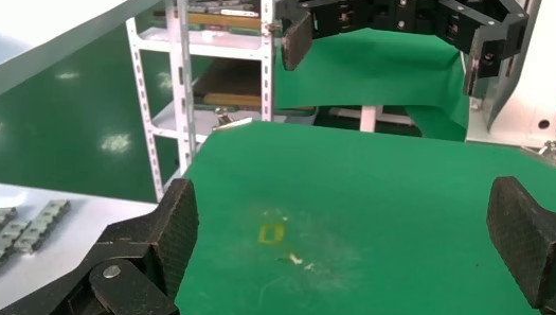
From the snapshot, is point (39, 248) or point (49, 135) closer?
point (39, 248)

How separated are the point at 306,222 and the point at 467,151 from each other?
314 millimetres

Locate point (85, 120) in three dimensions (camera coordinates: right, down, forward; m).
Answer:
(-0.966, -0.186, 2.389)

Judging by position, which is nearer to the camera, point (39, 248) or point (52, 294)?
point (52, 294)

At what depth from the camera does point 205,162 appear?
67.5 cm

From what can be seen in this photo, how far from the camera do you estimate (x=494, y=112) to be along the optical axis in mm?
1652

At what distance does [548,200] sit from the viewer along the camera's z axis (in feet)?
2.014

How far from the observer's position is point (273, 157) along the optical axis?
68.8cm

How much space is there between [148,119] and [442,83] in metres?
0.920

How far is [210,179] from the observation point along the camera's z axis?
0.640 meters

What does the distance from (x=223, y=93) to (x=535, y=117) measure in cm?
110.1

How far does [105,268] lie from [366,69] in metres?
1.179

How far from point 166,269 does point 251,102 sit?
4.540 feet

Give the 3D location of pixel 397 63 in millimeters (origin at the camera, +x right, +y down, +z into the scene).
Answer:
(320, -251, 1209)

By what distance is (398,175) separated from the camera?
0.657m

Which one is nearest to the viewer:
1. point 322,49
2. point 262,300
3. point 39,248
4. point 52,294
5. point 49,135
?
point 52,294

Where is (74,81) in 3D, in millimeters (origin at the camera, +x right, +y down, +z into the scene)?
(-1165, -439, 2735)

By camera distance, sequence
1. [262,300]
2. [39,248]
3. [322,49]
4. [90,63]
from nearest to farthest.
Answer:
[262,300]
[39,248]
[322,49]
[90,63]

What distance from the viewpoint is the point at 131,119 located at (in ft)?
7.907

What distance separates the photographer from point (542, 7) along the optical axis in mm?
1414

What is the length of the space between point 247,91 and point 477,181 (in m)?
0.993

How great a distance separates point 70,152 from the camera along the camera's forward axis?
2162 mm

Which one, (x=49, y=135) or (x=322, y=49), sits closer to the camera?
(x=322, y=49)
